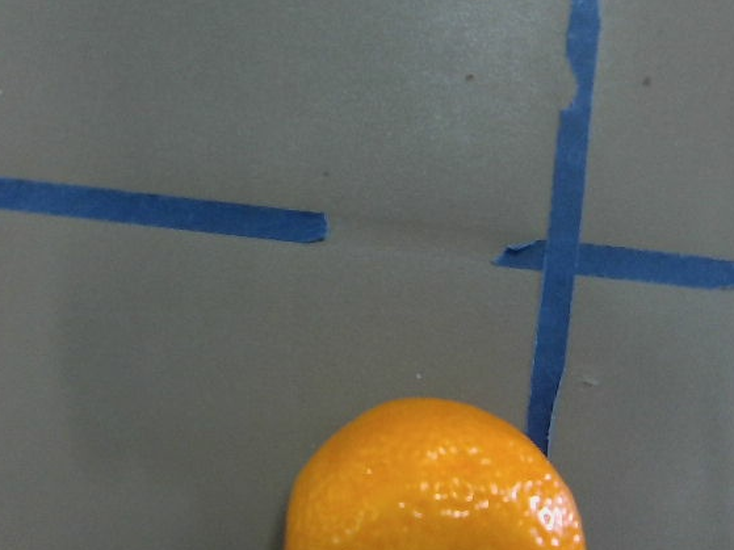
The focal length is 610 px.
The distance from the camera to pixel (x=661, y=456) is 19 cm.
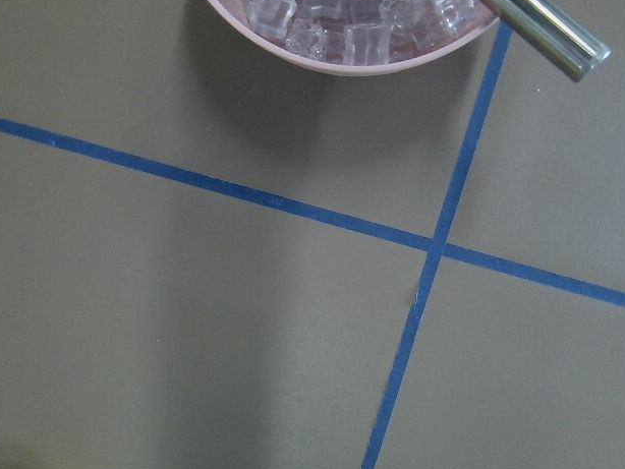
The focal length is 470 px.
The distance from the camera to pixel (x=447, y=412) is 35 cm.
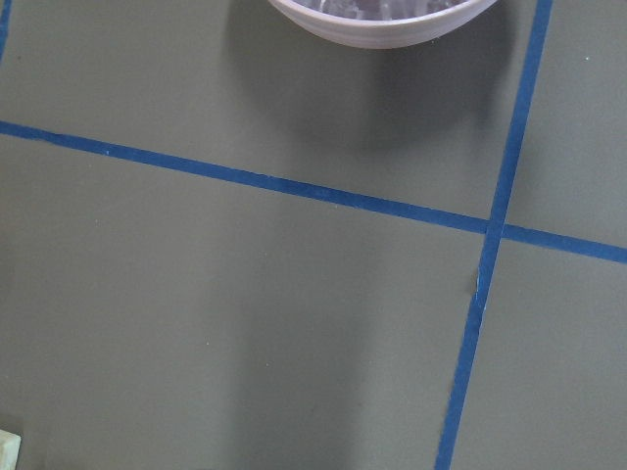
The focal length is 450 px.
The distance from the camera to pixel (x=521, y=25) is 31 cm.
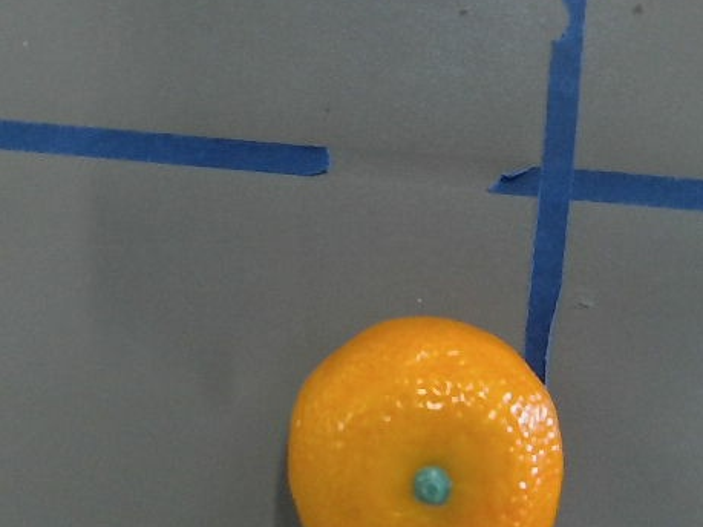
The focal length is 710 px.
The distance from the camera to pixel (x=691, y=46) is 22 cm.
